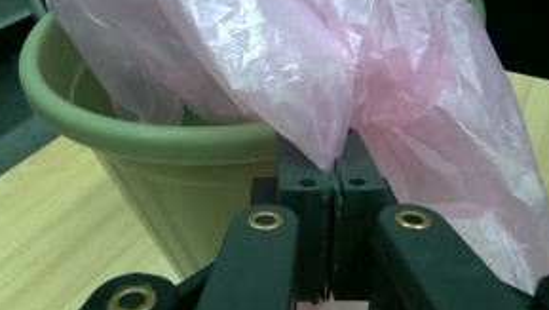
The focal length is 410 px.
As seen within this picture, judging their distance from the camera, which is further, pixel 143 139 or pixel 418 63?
pixel 143 139

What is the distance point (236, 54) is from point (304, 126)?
0.077ft

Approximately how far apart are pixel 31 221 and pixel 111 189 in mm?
73

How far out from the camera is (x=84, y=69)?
9.06 inches

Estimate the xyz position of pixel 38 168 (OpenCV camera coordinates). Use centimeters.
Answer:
(-24.6, 1.4, 43.2)

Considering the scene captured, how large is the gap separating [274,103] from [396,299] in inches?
1.87

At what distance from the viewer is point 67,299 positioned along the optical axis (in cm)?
31.5

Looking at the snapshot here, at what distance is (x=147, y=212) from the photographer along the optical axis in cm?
18.8

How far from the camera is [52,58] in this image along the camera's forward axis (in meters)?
0.200

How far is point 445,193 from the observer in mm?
103

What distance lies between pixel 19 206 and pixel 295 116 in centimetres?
39.4

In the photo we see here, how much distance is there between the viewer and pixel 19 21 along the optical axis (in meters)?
1.958

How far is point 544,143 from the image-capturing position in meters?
0.384

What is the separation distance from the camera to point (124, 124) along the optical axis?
13.8 cm

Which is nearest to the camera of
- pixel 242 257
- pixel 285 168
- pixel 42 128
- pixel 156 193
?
pixel 242 257

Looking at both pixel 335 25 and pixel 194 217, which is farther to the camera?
pixel 194 217

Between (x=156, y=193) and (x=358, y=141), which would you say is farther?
(x=156, y=193)

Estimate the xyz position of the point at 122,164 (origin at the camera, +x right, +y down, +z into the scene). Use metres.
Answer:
(-0.059, 0.004, 0.161)

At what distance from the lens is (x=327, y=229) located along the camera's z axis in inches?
3.39

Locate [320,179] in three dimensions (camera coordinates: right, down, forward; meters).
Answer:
(0.010, 0.005, 0.087)

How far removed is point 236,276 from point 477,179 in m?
0.069

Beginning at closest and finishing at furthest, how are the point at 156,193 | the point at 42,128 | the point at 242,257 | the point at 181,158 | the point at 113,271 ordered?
the point at 242,257 < the point at 181,158 < the point at 156,193 < the point at 113,271 < the point at 42,128

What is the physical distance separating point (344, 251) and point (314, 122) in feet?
0.095
